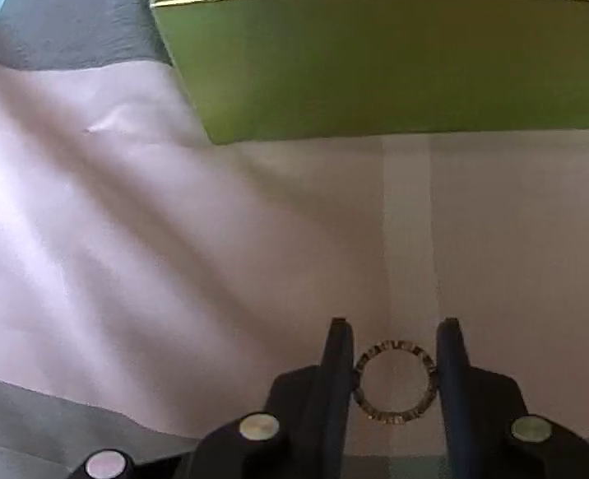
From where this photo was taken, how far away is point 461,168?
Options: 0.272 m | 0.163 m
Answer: 0.163 m
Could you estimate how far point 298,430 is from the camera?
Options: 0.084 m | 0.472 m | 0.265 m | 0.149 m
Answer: 0.084 m
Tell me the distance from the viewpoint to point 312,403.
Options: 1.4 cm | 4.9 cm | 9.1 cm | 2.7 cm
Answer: 9.1 cm
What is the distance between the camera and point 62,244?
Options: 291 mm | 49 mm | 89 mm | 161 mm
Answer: 161 mm
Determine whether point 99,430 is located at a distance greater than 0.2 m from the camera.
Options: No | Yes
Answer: No
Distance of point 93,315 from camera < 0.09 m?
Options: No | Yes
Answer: No
